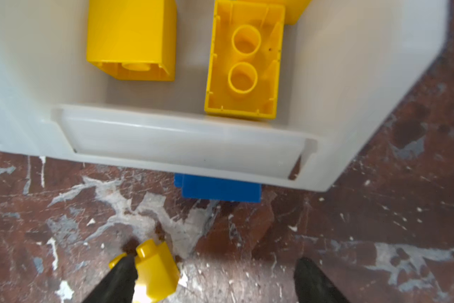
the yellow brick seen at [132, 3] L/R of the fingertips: Left
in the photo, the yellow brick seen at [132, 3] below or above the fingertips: Above
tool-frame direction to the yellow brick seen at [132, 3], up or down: Up
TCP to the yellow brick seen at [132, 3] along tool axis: 5.0 cm
